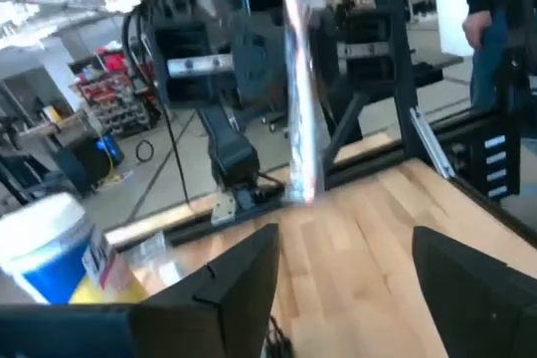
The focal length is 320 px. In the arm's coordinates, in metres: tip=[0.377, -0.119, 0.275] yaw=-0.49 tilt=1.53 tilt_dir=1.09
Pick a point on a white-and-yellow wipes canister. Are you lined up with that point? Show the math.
White-and-yellow wipes canister: pixel (46, 260)
Spot straight below the gripper: below the image
Error right in the image ≈ -0.369 m
Error up in the image ≈ 0.222 m
Image right, in the arm's axes = (cos(yaw), sin(yaw)) = (cos(-0.49), sin(-0.49)) = (0.882, -0.471)
Image up, in the arm's axes = (-sin(yaw), cos(yaw)) = (0.471, 0.882)
Move = error right * image right + error up * image up = -0.369 * (0.882, -0.471) + 0.222 * (0.471, 0.882) = (-0.221, 0.370) m
New position = tip + move = (0.377, -0.119) + (-0.221, 0.370) = (0.156, 0.251) m
Length of the move = sqrt((-0.221)^2 + 0.370^2) = 0.431 m
Lined up (within 0.02 m)? 0.431 >= 0.02, so no
